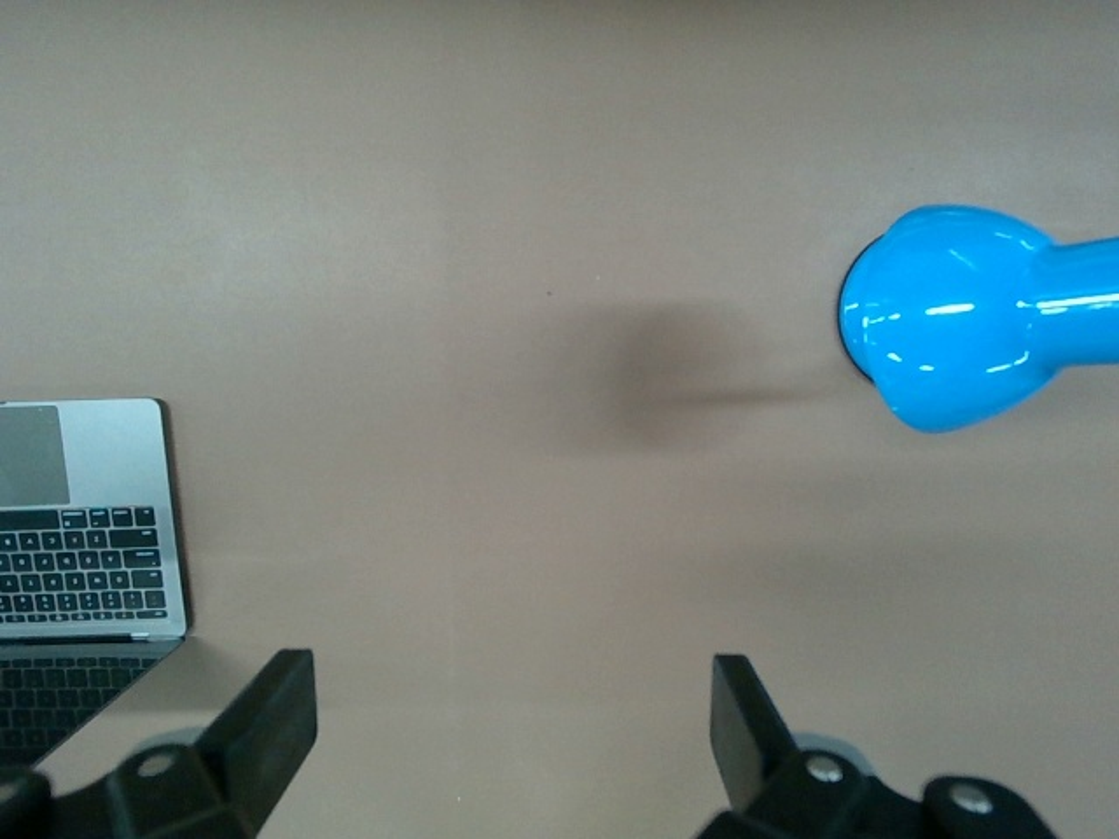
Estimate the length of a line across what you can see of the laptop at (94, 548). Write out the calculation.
True span ≈ 24.6 cm
Edges: (94, 401), (94, 714)
Apparent span = 714 - 401 = 313 px
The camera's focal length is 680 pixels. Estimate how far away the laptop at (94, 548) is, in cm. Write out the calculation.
Distance = focal length * true span / apparent span = 680 * 24.6 / 313 = 53.4 cm
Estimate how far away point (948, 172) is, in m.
0.546
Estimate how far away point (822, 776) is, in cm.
10.1
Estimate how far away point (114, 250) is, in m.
0.549
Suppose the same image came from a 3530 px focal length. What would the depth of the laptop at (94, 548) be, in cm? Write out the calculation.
Distance = focal length * true span / apparent span = 3530 * 24.6 / 313 = 277.4 cm
